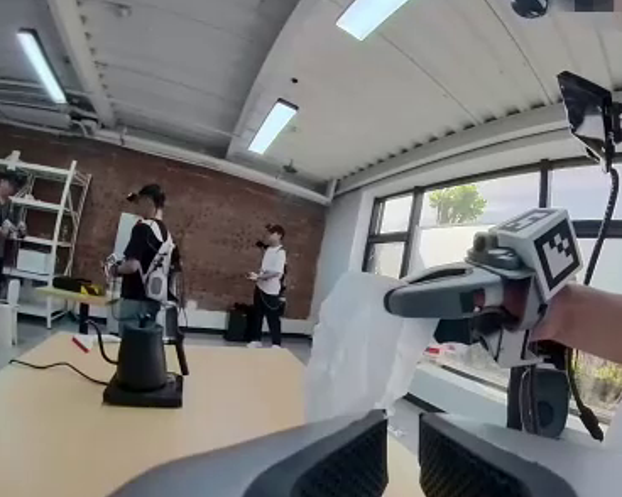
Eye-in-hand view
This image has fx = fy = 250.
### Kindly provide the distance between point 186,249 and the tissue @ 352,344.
~4.28 m

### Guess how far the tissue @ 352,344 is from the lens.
~0.22 m

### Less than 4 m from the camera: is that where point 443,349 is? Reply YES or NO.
YES

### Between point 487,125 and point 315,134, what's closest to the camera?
point 487,125

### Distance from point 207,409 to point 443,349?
~2.37 m

